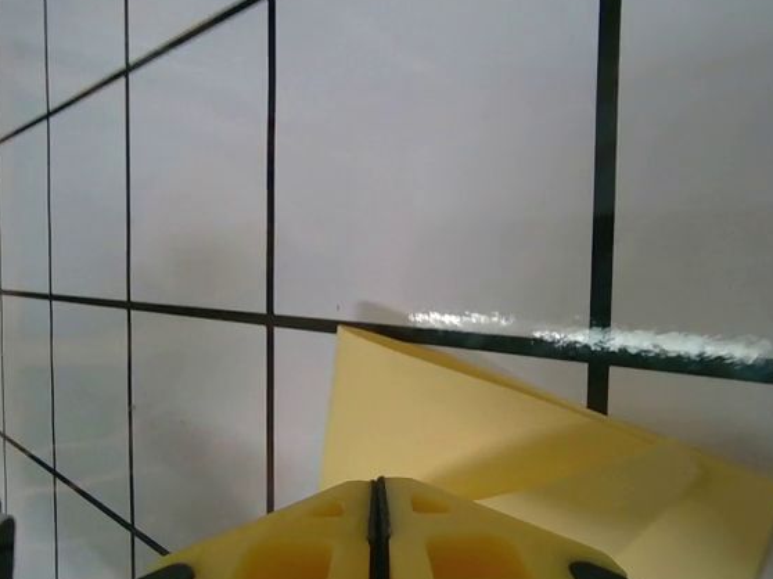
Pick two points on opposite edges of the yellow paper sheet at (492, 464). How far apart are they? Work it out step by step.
Physical span ≈ 9.8 cm
Opposite edges: (331, 401), (758, 568)
Span in the image = sqrt((758 - 331)^2 + (568 - 401)^2) = 458 px
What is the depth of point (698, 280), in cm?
9.1
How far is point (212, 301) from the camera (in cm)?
19.1
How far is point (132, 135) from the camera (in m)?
0.23
